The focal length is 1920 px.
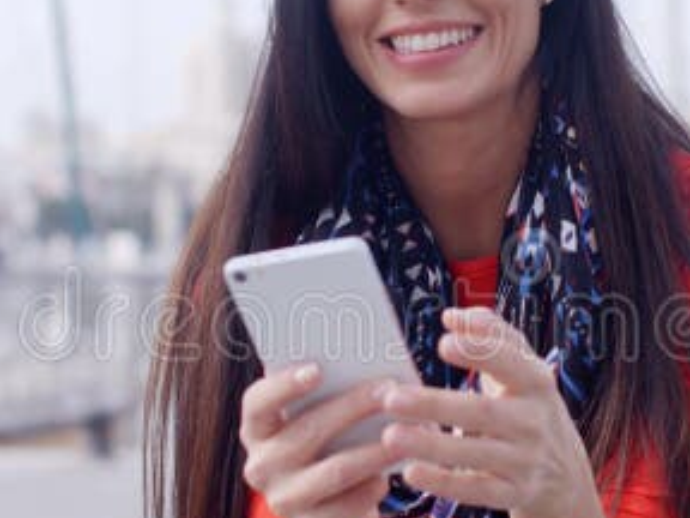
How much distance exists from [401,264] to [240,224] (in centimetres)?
20

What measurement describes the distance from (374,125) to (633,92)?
326mm

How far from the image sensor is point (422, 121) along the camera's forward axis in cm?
225

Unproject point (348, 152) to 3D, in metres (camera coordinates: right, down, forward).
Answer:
(0.00, -0.13, 2.29)

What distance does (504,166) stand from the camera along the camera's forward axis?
7.40 feet

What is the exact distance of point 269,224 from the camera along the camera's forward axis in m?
2.29

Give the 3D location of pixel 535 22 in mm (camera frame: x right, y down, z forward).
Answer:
(216, -267, 2173)

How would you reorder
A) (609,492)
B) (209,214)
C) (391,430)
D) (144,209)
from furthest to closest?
(144,209), (209,214), (609,492), (391,430)

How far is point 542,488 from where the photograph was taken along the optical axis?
5.42ft

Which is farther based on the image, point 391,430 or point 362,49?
point 362,49

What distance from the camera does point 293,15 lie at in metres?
2.22

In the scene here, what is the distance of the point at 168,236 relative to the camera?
41312mm

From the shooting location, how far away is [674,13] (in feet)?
56.2

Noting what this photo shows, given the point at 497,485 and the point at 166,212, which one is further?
the point at 166,212

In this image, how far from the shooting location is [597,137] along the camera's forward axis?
83.9 inches

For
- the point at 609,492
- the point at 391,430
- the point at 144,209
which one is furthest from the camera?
the point at 144,209

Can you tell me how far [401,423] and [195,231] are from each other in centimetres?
80

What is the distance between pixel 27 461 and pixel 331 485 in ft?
36.2

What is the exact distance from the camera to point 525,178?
85.3 inches

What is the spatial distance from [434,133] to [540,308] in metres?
0.27

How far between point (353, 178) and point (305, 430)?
65 cm

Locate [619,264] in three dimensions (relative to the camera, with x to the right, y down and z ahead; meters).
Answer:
(0.30, 0.01, 2.06)

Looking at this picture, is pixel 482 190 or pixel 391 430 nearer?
pixel 391 430
